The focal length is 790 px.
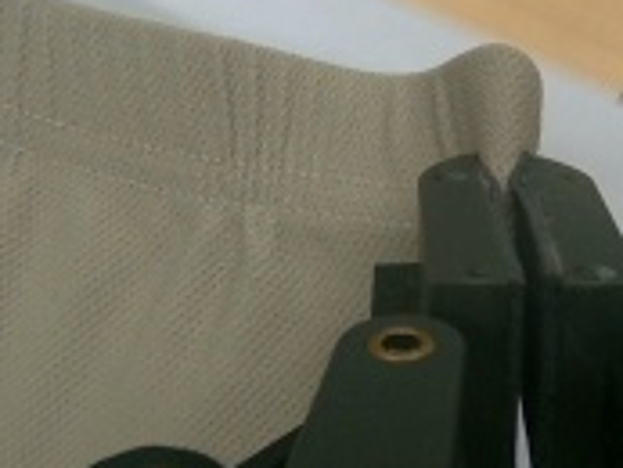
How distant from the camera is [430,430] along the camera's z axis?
62 mm

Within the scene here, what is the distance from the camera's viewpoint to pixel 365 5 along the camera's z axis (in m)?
0.206

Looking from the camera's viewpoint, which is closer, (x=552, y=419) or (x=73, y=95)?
(x=552, y=419)

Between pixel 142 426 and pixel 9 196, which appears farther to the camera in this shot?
pixel 9 196

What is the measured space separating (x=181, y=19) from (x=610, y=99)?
4.39 inches

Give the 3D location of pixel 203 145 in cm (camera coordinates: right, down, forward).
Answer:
(-2.1, -1.8, 16.4)

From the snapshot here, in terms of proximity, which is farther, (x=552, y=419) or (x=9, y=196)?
(x=9, y=196)

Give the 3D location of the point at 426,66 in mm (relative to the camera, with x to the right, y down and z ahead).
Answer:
(29, -42, 195)

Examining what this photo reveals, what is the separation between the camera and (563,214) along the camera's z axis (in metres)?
0.092

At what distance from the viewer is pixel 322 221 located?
15.2 centimetres

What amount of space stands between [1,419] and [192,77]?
73 mm

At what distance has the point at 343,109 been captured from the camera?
0.498 feet

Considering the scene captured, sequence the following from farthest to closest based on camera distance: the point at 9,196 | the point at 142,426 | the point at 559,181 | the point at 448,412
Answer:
the point at 9,196 → the point at 142,426 → the point at 559,181 → the point at 448,412

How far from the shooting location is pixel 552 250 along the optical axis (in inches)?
3.31

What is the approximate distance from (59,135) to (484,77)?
94mm

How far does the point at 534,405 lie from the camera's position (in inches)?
3.20

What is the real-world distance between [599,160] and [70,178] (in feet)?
0.385

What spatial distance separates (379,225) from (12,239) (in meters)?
0.076

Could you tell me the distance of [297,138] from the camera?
0.156 m

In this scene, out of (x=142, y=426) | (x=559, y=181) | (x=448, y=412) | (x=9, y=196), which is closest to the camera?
(x=448, y=412)

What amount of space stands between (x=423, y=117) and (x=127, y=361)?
0.069m

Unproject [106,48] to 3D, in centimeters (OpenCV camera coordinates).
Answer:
(-4.1, -3.8, 17.1)

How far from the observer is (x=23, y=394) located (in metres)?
0.149
